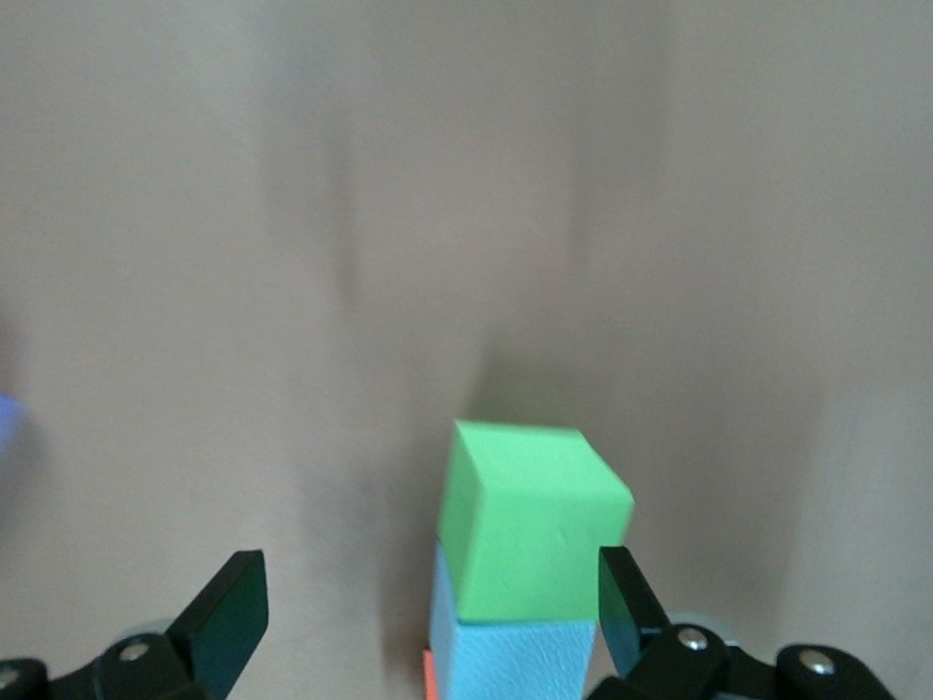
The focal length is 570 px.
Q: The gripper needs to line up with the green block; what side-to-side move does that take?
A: right: 34 millimeters
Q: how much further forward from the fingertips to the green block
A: approx. 41 millimeters
